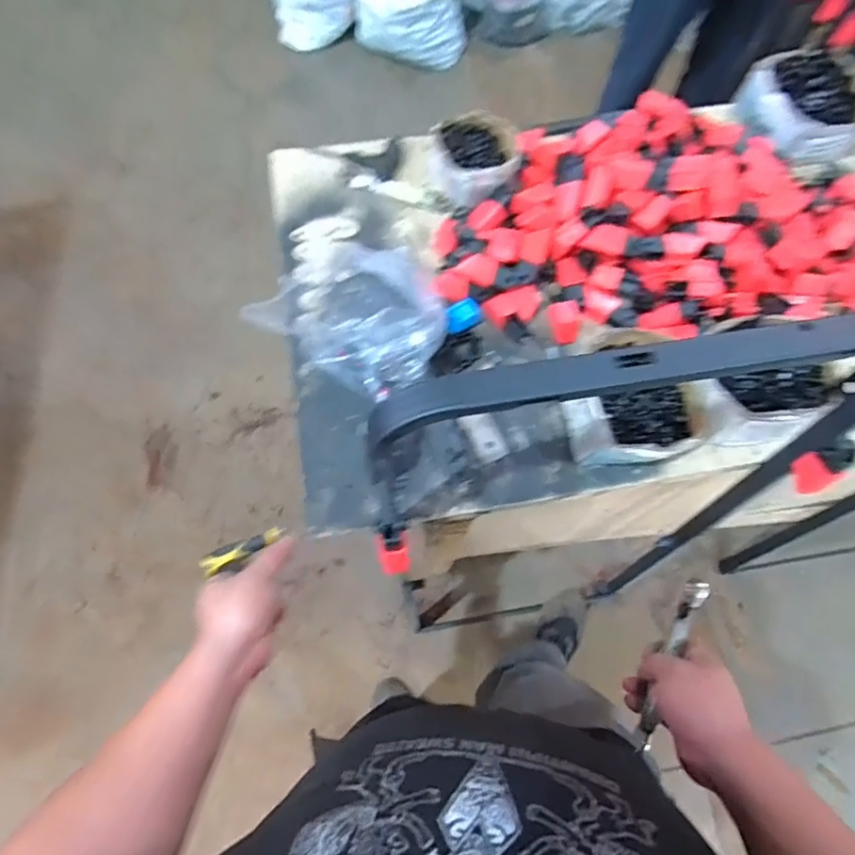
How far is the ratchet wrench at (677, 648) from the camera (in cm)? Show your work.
Edges: (704, 582), (639, 750)
Real span across the line of sight ≈ 17.5 cm
Span in pixels = sqrt((704 - 639)^2 + (750 - 582)^2) = 180 px
Focal length ≈ 550 px
Distance = focal length * real span / span in pixels = 550 * 17.5 / 180 = 53.5 cm
